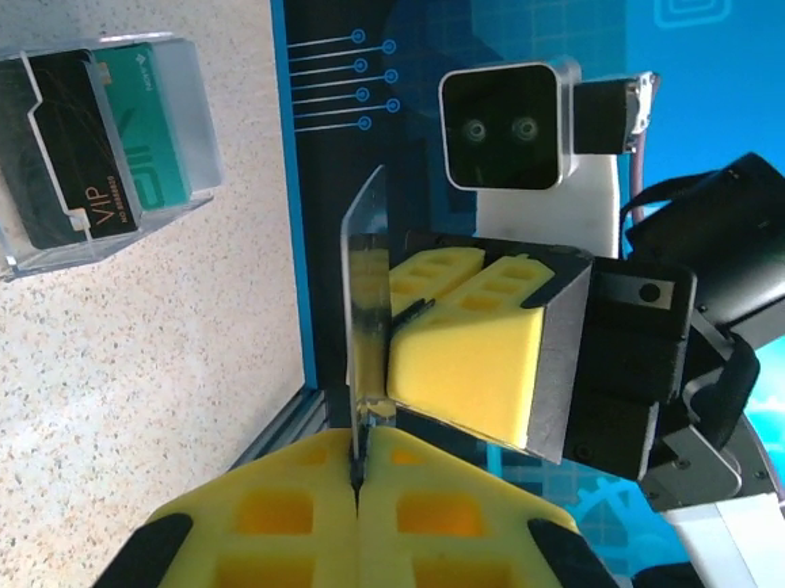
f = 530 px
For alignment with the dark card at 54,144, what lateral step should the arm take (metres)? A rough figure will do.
Looks like 0.15 m to the left.

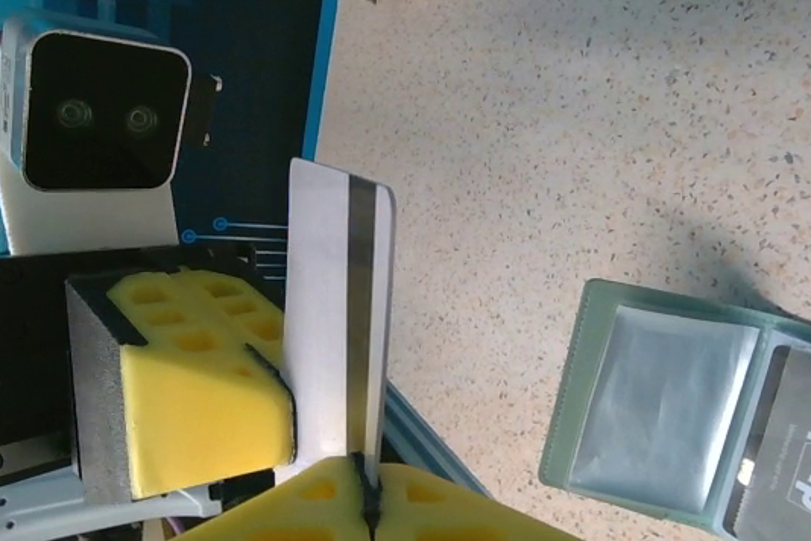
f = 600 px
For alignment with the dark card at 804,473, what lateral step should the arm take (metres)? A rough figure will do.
Looks like 0.17 m to the right.

